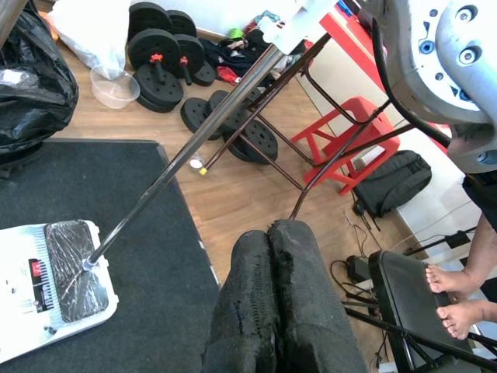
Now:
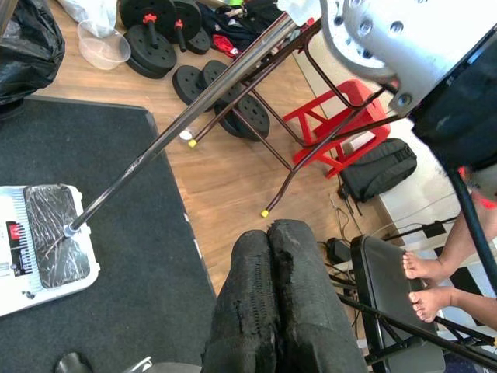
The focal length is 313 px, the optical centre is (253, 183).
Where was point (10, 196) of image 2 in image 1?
[31, 235]
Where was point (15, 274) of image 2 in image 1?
[38, 310]
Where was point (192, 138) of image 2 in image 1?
[203, 166]
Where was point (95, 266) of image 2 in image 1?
[114, 298]
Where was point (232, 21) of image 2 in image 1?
[234, 52]
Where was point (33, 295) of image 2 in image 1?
[54, 331]
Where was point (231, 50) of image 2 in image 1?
[236, 80]
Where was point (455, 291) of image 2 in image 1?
[486, 304]
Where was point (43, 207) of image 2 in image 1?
[62, 243]
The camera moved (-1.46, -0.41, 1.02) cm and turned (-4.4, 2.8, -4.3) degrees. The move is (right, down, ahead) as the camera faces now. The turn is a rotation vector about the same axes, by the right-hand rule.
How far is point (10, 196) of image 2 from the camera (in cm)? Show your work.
In image 1: (31, 235)
Lens distortion: small
Corrected for the turn = (31, 235) rotated by (4.4, -2.8, 4.3) degrees = (7, 194)
Parallax in x = 7 - 10 = -3 px, too small to triangulate
Depth ≈ 64.9 cm
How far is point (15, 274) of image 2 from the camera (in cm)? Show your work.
In image 1: (38, 310)
Lens distortion: small
Corrected for the turn = (38, 310) rotated by (4.4, -2.8, 4.3) degrees = (13, 270)
Parallax in y = 270 - 274 = -4 px, too small to triangulate
Depth ≈ 60.9 cm
